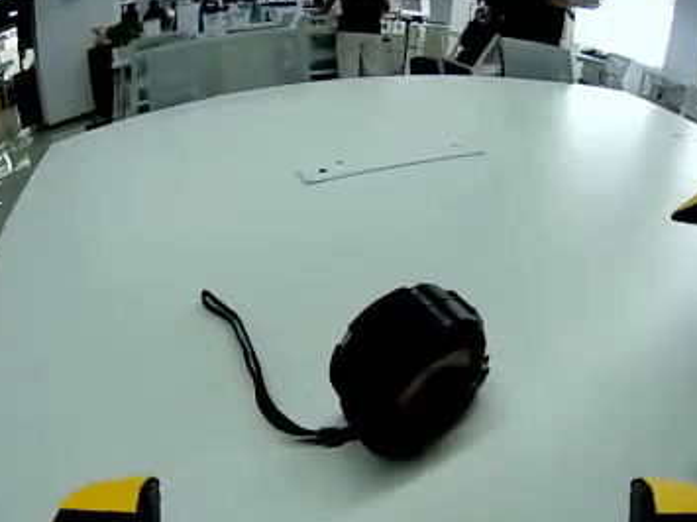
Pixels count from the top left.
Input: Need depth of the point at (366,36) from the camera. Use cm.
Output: Roughly 280.8 centimetres.
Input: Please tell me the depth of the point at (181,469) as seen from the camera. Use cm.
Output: 21.0 centimetres.
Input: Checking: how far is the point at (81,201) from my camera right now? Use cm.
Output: I'd say 50.8 centimetres.
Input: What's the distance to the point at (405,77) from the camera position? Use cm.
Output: Depth: 115.3 centimetres.
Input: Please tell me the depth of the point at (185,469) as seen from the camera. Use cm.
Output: Depth: 21.0 centimetres.
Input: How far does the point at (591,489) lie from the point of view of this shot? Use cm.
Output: About 18.6 centimetres from the camera.
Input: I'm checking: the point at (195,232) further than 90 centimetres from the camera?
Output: no
